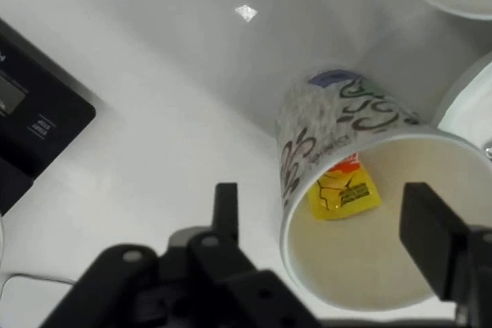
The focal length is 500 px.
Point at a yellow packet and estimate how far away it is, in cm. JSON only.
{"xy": [347, 189], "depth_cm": 23.9}
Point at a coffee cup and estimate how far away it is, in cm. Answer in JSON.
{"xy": [382, 161], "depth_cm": 24.2}
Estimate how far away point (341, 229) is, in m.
0.230
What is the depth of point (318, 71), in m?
0.274
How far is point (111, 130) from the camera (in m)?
0.283
